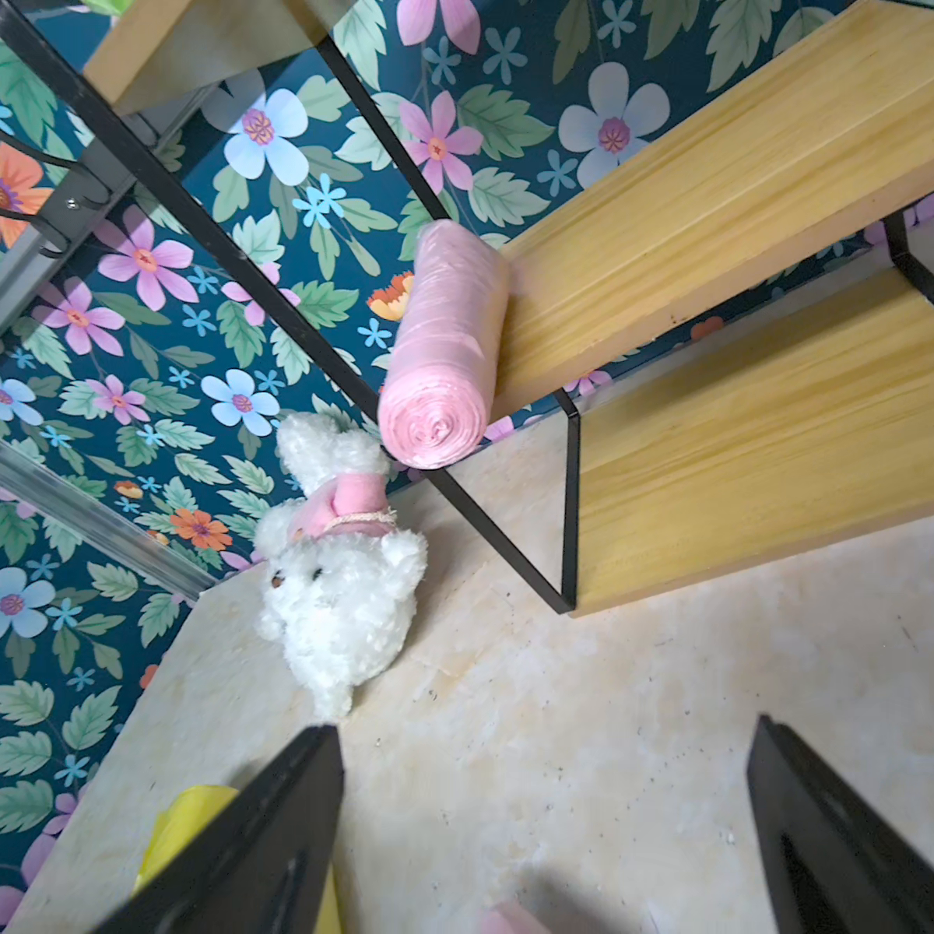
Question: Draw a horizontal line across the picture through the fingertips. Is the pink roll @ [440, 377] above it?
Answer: yes

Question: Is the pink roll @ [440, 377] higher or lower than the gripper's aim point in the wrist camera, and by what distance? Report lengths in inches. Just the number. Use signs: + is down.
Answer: -0.8

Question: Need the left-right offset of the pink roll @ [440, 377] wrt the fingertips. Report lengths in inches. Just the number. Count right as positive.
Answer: -1.7

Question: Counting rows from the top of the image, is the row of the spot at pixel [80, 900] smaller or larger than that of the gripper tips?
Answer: larger

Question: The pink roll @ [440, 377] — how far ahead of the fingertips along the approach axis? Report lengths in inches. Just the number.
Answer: 5.5

